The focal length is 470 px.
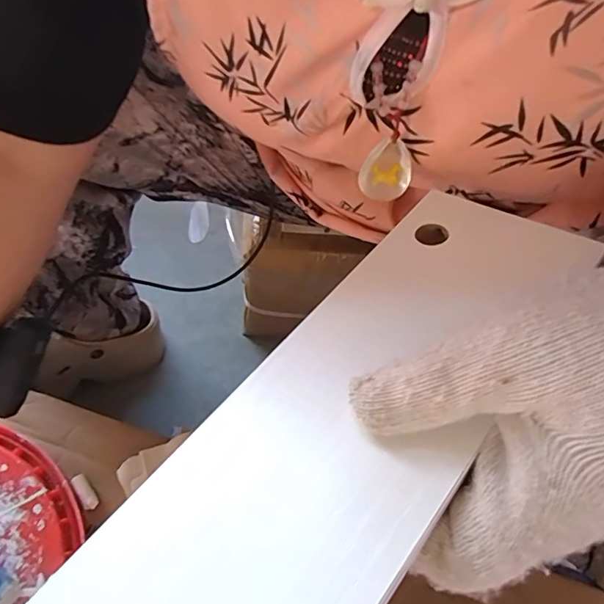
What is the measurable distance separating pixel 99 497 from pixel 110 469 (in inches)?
1.00

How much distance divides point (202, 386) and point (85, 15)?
48.5 centimetres

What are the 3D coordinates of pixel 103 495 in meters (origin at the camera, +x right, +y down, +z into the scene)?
(-0.176, 0.172, 0.408)

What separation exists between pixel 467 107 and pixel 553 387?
13.0cm

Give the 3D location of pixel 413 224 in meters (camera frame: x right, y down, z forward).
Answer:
(0.052, -0.036, 0.223)

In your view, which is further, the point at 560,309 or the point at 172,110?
the point at 172,110

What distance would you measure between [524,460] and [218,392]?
538 millimetres

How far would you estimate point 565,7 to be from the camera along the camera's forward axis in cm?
17.2

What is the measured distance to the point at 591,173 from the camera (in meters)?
0.217

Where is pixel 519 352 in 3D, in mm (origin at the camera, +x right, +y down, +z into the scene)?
(62, 15, 136)

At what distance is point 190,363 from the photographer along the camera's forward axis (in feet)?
2.148

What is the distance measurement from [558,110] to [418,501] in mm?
163

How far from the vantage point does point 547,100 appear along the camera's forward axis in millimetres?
195

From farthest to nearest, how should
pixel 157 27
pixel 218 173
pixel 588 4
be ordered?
pixel 218 173, pixel 157 27, pixel 588 4

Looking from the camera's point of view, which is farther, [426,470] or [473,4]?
[473,4]

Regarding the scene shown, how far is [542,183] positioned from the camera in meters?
0.229

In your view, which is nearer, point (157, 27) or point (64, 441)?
point (157, 27)

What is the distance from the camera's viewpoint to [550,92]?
192 mm

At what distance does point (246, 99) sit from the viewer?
0.236 m

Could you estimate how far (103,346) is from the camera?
568 millimetres

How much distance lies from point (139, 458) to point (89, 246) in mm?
198

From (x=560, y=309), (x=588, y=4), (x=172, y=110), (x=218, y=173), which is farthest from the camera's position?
(x=218, y=173)

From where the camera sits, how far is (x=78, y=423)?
17.49 inches
